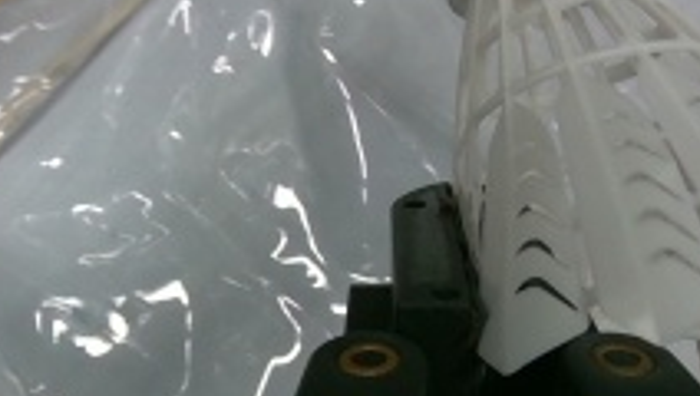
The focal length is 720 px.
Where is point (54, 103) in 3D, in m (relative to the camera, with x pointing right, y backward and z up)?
(-0.131, -0.327, 0.042)

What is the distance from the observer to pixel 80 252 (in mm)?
306

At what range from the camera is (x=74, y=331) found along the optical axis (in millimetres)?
298

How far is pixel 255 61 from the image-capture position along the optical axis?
0.32m

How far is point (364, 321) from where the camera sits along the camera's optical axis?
0.297 ft

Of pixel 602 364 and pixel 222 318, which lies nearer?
pixel 602 364

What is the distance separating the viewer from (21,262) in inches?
12.14

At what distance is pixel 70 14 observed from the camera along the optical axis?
0.34 metres

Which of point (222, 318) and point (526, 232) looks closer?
point (526, 232)

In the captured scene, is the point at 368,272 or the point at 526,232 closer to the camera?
the point at 526,232

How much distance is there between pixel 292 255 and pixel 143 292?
63 millimetres

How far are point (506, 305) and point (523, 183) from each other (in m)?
0.01

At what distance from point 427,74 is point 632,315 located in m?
0.24

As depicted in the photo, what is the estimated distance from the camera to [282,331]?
28.8 centimetres

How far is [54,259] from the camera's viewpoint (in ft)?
1.01

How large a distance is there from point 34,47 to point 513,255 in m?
0.31

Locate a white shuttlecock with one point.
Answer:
(612, 156)

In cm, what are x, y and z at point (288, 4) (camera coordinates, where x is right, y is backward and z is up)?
(-2.7, -32.8, 8.7)
